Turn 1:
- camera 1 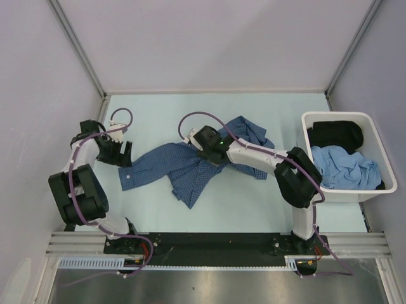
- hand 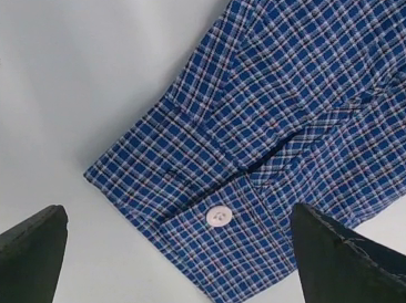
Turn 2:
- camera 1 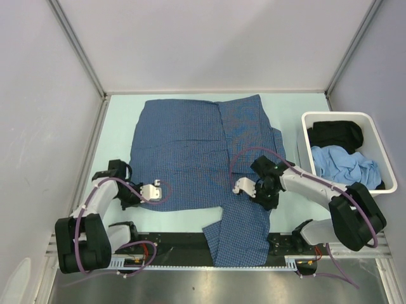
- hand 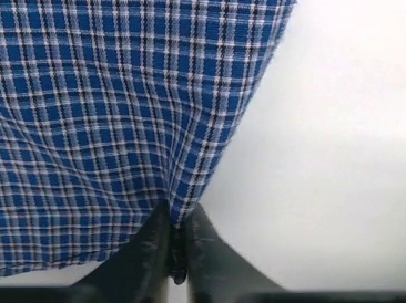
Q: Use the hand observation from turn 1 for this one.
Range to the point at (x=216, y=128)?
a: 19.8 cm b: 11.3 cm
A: a
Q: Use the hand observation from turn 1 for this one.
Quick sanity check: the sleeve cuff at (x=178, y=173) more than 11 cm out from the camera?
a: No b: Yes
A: b
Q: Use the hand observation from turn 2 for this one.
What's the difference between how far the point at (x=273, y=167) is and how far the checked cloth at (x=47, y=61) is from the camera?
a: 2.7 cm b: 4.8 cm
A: a
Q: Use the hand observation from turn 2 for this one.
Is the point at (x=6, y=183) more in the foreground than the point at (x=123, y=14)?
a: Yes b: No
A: b
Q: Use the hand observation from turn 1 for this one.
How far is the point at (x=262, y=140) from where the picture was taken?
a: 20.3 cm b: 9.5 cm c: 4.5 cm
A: a
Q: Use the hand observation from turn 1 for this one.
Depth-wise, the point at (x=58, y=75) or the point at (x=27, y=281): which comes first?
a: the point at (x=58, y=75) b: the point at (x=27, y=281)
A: b
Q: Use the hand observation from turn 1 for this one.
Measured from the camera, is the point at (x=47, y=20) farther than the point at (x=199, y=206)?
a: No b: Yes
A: a
